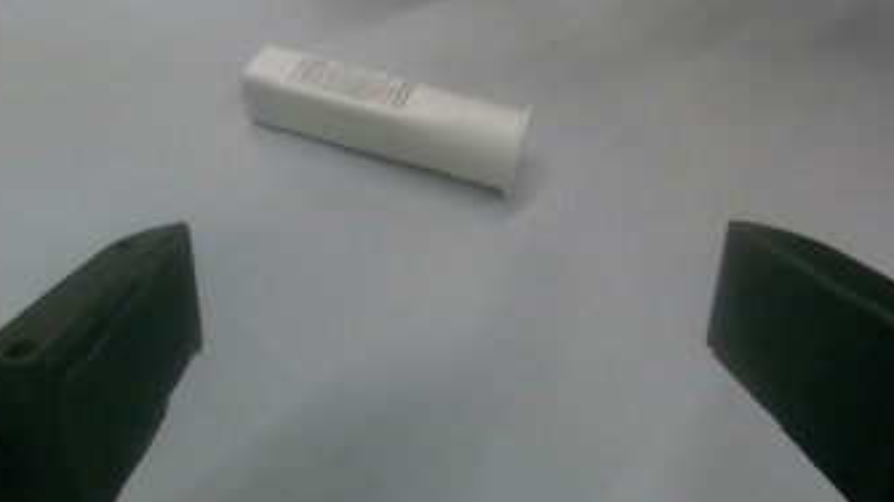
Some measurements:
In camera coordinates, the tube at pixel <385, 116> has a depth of 0.171m.
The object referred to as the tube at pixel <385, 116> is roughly 0.089m long.
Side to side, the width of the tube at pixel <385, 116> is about 0.024m.
